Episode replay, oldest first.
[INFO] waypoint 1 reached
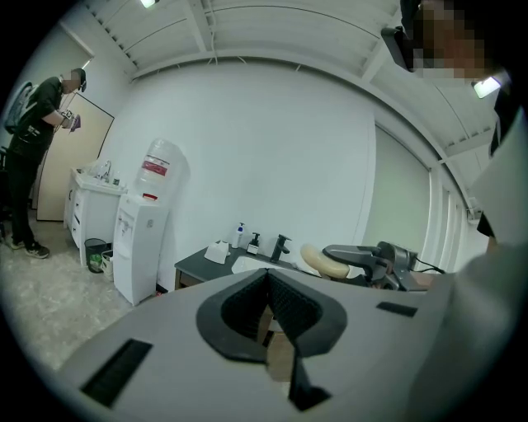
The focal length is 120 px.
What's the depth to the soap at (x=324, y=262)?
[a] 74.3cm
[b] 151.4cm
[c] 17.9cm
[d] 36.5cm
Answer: [c]
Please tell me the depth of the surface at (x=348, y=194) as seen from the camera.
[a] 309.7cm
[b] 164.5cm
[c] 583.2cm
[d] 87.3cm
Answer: [d]
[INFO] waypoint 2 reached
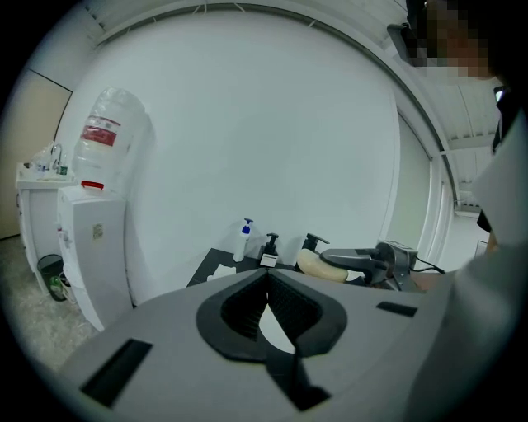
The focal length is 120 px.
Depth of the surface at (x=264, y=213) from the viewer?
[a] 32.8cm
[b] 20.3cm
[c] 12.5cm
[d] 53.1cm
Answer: [d]
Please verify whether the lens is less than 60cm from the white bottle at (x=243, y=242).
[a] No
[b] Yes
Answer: [b]
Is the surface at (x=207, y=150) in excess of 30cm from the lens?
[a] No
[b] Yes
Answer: [b]
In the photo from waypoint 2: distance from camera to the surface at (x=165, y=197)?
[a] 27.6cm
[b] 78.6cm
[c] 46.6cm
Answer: [c]
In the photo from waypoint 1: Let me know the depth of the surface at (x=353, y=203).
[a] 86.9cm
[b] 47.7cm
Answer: [a]
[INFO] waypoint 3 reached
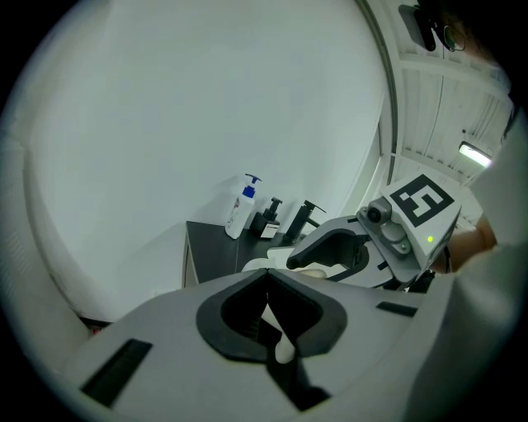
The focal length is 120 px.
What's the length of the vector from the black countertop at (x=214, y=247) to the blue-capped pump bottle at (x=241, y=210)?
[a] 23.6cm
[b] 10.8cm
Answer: [b]
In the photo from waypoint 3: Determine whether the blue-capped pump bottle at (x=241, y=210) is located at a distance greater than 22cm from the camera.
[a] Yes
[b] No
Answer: [a]
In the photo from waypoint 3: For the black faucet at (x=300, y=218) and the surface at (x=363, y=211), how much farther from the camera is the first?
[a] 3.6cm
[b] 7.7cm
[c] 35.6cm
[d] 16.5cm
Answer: [c]
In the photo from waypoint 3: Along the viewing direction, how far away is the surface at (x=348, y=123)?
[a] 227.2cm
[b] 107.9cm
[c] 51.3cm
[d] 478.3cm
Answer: [c]
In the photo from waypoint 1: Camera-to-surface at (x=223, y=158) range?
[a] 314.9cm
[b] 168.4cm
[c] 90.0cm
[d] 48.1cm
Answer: [c]
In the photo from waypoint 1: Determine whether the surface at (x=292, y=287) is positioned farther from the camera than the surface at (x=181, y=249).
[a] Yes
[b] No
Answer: [b]
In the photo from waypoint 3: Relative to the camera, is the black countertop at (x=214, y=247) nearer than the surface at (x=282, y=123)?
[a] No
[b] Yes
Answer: [b]
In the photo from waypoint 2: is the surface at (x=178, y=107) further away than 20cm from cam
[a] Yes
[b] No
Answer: [a]
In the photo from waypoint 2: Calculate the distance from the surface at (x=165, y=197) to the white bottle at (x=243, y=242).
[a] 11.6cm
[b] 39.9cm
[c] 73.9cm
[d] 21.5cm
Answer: [b]
